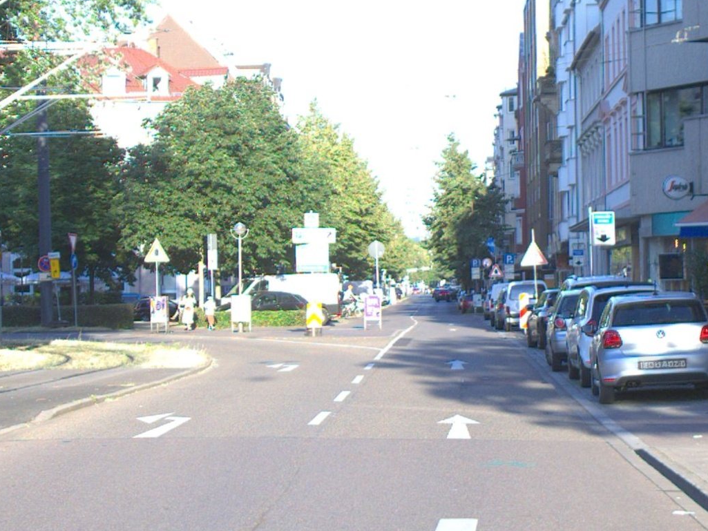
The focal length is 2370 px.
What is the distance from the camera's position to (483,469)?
67.1ft

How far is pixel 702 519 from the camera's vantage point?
16.0 meters

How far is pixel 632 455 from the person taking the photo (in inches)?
881

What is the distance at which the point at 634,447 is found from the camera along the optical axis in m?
23.4

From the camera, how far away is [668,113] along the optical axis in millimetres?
76588

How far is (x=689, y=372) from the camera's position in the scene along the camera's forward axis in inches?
1222

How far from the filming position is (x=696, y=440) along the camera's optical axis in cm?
2400

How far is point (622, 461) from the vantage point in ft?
69.9

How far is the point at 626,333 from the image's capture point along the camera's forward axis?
103 ft

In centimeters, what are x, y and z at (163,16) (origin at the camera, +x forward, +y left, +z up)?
(7515, 606, 787)
